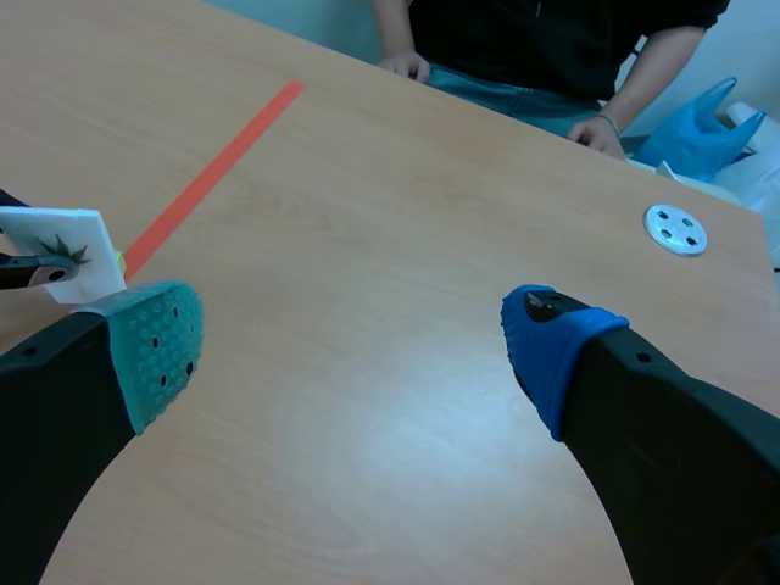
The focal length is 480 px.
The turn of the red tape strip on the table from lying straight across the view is 70 deg.
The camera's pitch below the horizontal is 54 deg.
